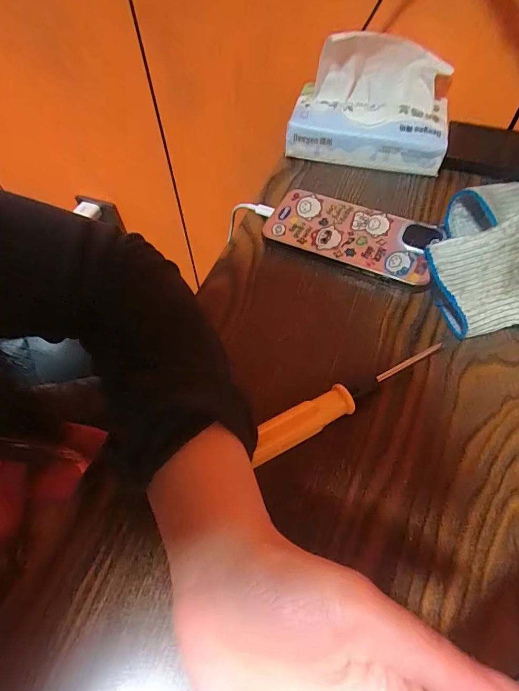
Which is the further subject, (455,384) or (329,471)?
(455,384)

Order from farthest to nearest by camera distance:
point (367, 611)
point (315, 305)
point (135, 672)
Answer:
point (315, 305), point (135, 672), point (367, 611)

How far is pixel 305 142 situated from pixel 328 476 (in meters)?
0.301

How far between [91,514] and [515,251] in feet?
1.001

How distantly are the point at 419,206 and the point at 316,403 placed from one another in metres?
0.234

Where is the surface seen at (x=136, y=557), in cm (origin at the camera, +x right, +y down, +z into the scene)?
(-6.7, 11.6, 20.9)

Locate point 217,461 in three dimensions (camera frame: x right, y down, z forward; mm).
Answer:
(-19, 53, 175)

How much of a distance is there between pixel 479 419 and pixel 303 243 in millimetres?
182

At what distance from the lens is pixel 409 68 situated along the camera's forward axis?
13.56 inches

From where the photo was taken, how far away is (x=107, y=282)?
0.262 metres

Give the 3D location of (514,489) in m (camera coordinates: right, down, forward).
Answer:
(0.146, 0.083, 0.220)

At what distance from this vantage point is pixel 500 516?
21.4 centimetres

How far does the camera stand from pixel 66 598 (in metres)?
0.202

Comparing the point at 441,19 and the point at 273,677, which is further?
the point at 441,19

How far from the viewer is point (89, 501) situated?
0.736ft

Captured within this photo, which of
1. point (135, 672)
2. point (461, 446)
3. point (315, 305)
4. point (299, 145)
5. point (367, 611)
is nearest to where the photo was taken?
point (367, 611)

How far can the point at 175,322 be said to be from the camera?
0.284m

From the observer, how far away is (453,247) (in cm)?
25.4

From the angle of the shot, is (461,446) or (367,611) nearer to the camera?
(367,611)

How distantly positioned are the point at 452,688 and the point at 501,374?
19.7 cm

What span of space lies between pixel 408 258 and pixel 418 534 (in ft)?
0.645

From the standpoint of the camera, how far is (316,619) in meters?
0.126

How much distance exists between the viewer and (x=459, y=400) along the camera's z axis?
250 millimetres
